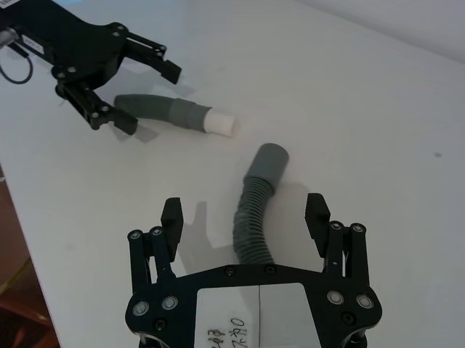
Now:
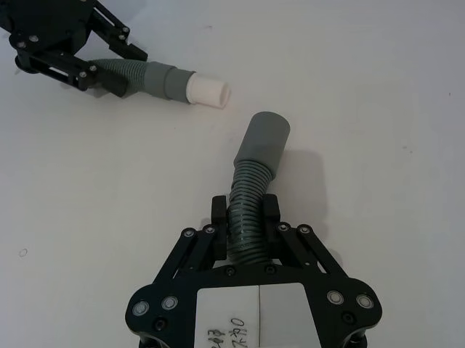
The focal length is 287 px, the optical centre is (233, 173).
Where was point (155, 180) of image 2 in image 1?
[173, 190]
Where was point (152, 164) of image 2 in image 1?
[170, 178]
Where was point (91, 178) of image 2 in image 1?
[120, 188]
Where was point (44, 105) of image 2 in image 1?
[80, 128]
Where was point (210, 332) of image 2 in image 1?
on the gripper
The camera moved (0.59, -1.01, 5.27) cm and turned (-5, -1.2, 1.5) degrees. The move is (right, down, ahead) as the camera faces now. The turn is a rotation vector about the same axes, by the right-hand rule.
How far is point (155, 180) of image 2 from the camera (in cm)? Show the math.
Same point in image 1: (173, 190)
Lens distortion: small
With the camera's turn undone = (173, 190) rotated by (5, 1.2, -1.5) degrees = (179, 166)
Disparity in x = 179 - 155 = 24 px
Pixels from centre = 179 - 233 = -54 px
Depth = (focal length * move right - pixels from centre * move ahead) / disparity = (287 * 0.59 - (-54) * 5.27) / 24 = (169.33 - (-284.58)) / 24 = 453.91 / 24 = 18.9 cm
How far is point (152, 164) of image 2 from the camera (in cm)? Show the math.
Same point in image 1: (170, 178)
Lens distortion: small
With the camera's turn undone = (170, 178) rotated by (5, 1.2, -1.5) degrees = (176, 155)
Disparity in x = 176 - 152 = 24 px
Pixels from centre = 176 - 233 = -57 px
Depth = (focal length * move right - pixels from centre * move ahead) / disparity = (287 * 0.59 - (-57) * 5.27) / 24 = (169.33 - (-300.39)) / 24 = 469.72 / 24 = 19.6 cm
